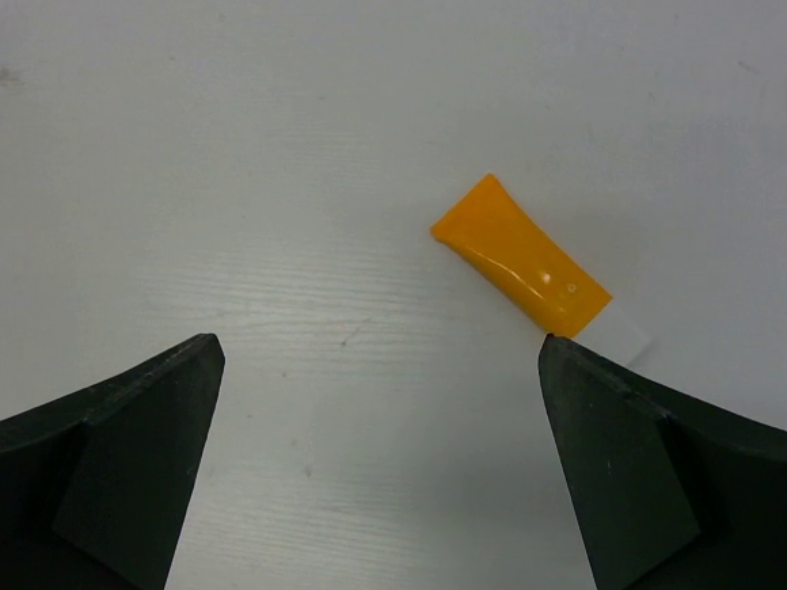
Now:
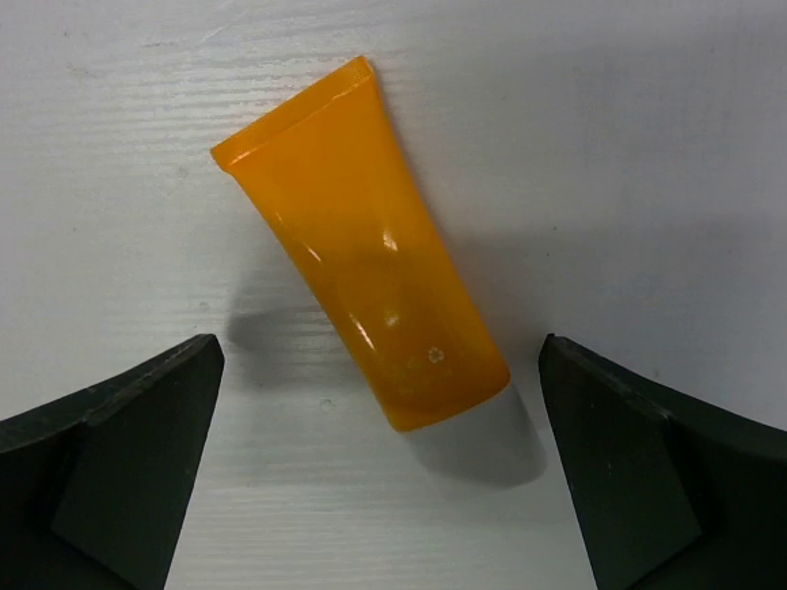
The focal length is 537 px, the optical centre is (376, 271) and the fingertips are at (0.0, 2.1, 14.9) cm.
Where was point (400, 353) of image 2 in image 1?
[555, 292]
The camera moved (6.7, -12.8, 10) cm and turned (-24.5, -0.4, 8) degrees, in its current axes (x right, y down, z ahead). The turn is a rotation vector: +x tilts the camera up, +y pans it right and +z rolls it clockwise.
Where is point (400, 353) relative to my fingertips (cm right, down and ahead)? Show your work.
Match in image 1: (555, 292)
Lens distortion: small
Corrected for the turn = (555, 292) rotated by (24.5, 0.4, -8) degrees = (560, 22)
Shift in y = 22 - 353 = -331 px
Pixels from centre = 22 - 271 = -249 px
Depth = (focal length · move down - pixels from centre · move ahead) / shift = (537 · (-12.8) - (-249) · 10) / (-331) = (-6873.6 - (-2490)) / (-331) = -4383.6 / (-331) = 13.2 cm
Right of the camera = (x - centre x) · depth / focal length = (400 - 376) · 13.2 / 537 = 0.6 cm
Down from the camera = (y - centre y) · depth / focal length = (353 - 271) · 13.2 / 537 = 2.0 cm
Offset = (right, down, depth) - fingertips = (0.6, 2.0, 13.2) - (0.0, 2.1, 14.9) = (0.6, -0.1, -1.7) cm
If I closed now, would that point be between the fingertips? maybe
